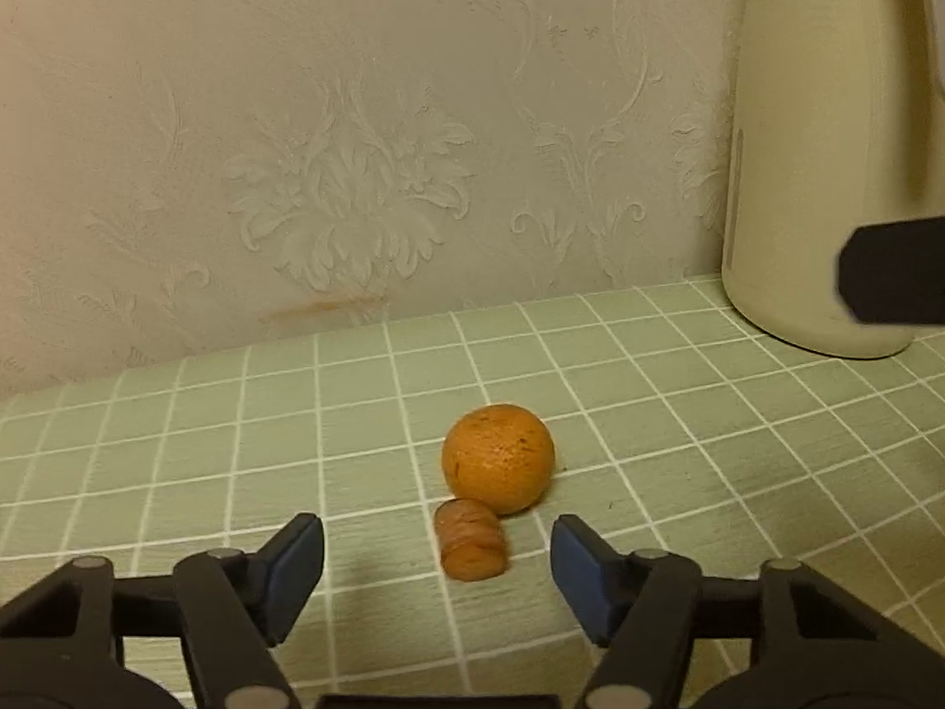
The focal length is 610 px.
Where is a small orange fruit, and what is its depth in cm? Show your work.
Position in the image: (498, 456)
Endpoints: (448, 434), (551, 478)
Size in pixels = √((551 − 448)² + (478 − 434)²) = 112 px
Physical size ≈ 3.8 cm
Depth = focal length × physical size / size in pixels = 610 × 3.8 / 112 = 20.7 cm
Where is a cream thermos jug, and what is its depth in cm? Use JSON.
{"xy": [864, 43], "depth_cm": 18.8}
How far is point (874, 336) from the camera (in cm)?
25.8
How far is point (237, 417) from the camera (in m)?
0.274
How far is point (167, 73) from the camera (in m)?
0.268
